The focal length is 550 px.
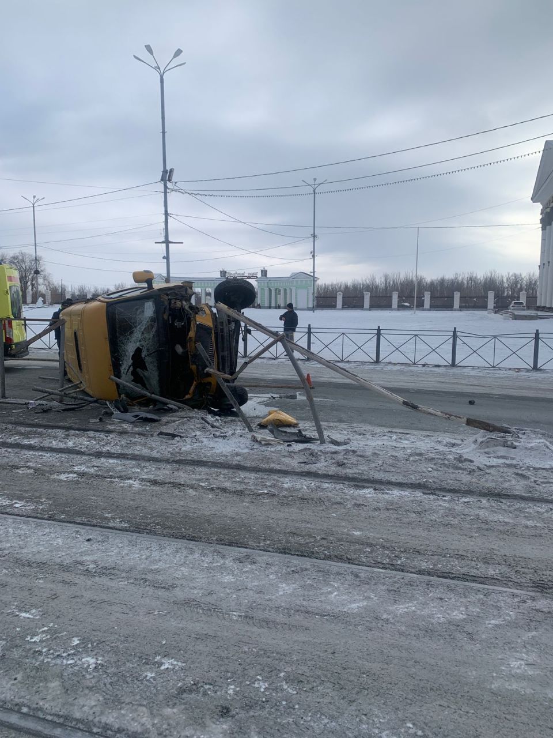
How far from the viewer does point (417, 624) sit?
10.5 ft

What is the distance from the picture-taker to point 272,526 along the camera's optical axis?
457 cm

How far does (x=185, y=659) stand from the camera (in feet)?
9.24

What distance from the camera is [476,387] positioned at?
44.4 feet

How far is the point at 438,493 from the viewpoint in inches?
212

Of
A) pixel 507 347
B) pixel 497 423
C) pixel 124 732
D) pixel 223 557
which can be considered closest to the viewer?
pixel 124 732

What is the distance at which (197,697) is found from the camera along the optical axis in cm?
255

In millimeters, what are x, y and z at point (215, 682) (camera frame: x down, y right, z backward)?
(1509, -292, -2656)

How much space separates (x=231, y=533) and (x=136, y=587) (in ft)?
3.44

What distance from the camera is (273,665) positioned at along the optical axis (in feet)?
9.18

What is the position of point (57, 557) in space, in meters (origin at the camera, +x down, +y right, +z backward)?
(1.35, -1.57, -3.97)

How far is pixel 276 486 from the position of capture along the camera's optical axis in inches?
220

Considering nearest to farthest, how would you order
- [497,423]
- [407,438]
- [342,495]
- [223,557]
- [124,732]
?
[124,732], [223,557], [342,495], [407,438], [497,423]

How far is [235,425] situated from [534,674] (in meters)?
5.62

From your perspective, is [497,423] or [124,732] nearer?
[124,732]

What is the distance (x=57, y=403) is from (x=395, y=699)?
317 inches

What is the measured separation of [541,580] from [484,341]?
20.6 meters

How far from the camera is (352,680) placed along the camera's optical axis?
2699 mm

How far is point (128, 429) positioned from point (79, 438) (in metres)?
0.68

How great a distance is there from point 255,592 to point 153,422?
492 centimetres

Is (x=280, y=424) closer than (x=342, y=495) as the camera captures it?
No

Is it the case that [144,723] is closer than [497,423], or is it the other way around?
[144,723]

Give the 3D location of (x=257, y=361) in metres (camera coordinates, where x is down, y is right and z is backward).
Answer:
(-0.24, -0.62, -18.28)
